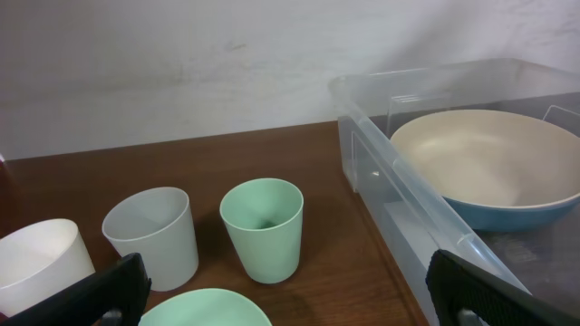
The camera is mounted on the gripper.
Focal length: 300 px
> How big is the gap between the gripper tips and the white cup at (148, 225)?
10.4 inches
> Which way is the mint-green cup at (263, 204) from the gripper, left or right?
left
